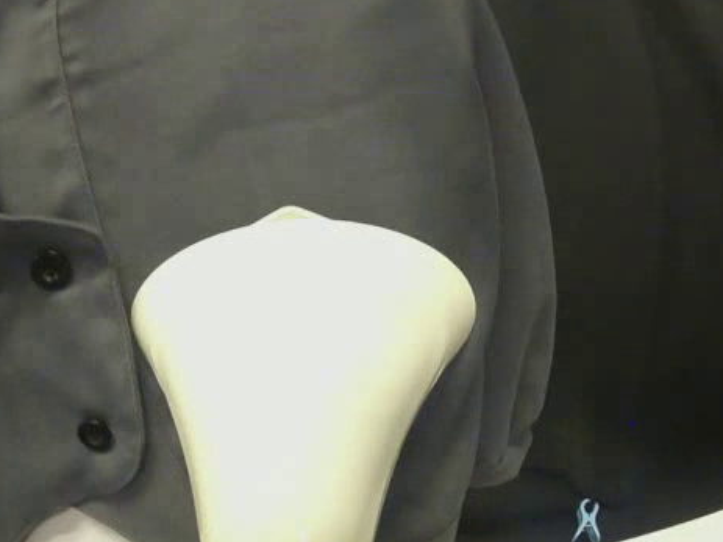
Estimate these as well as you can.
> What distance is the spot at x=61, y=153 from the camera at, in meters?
0.178
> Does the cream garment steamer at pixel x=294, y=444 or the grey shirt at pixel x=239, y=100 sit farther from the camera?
grey shirt
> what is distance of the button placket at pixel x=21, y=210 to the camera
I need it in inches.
6.7
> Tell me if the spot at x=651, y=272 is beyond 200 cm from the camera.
no
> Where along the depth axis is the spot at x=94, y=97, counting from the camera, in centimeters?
17.9
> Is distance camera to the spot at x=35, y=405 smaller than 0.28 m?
yes
